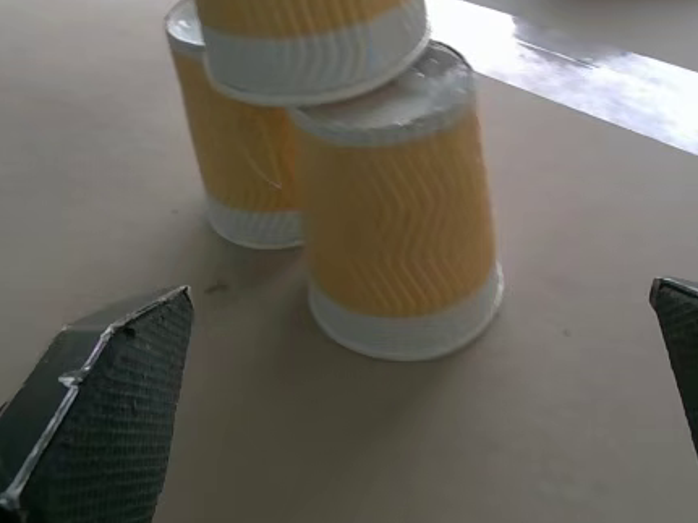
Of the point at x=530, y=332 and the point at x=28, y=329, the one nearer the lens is the point at x=530, y=332.
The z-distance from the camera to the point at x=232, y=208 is 252 mm.
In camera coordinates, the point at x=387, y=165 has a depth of 171 mm.
